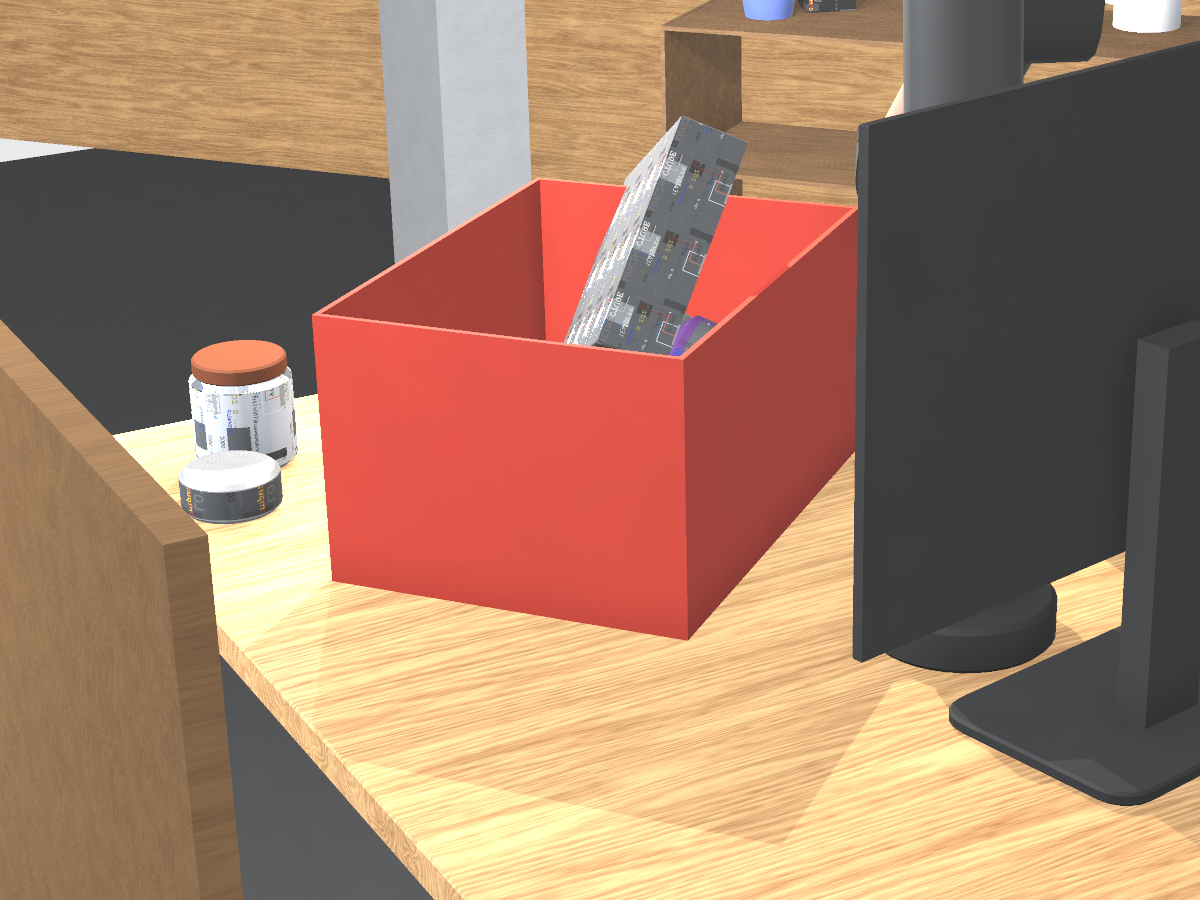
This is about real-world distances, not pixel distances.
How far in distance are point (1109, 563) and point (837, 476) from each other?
27.2 centimetres

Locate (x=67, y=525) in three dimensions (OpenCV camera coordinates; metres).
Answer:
(-0.259, 0.037, 1.179)

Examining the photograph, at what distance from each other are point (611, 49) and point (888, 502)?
14.453ft

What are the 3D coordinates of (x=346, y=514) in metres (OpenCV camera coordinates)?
(-0.196, 0.050, 1.870)

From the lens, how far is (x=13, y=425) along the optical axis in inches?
48.92

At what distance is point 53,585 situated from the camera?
1234mm

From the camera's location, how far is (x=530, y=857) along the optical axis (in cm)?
151.1

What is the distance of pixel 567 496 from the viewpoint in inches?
70.18

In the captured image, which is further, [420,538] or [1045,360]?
[420,538]

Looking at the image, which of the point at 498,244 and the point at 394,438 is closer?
the point at 394,438

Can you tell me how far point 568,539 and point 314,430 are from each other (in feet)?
1.567

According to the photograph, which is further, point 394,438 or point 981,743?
point 394,438

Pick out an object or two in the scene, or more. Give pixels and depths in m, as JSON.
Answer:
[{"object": "box", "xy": [658, 241], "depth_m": 1.878}, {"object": "monitor", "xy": [1040, 402], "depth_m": 1.496}]

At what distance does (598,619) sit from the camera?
181.0cm

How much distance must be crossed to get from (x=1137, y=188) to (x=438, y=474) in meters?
0.586

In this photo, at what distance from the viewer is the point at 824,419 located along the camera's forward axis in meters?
2.025

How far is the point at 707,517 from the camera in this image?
179.0 centimetres

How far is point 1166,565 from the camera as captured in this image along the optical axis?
1583mm
